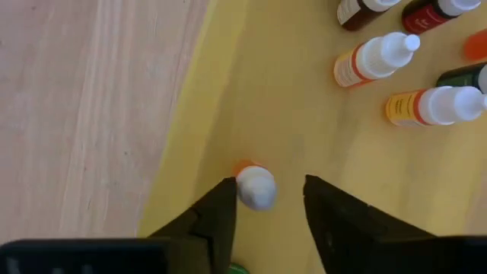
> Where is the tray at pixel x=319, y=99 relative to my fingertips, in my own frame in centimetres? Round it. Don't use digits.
three centimetres right; three centimetres up; four centimetres forward
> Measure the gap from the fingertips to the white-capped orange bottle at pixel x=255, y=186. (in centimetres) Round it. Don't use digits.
one centimetre
